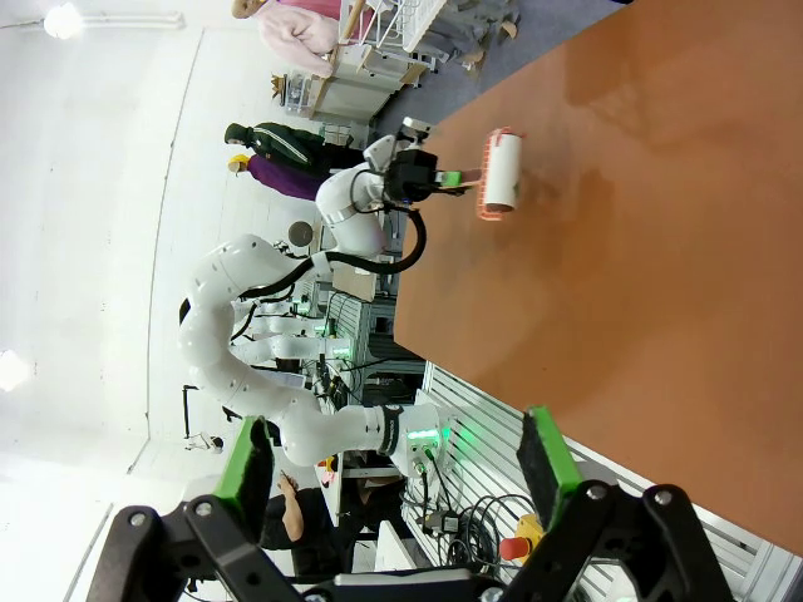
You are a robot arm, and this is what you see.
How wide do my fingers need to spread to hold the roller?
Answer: Somewhere near 52 mm.
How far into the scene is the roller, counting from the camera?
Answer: It's roughly 619 mm from the lens.
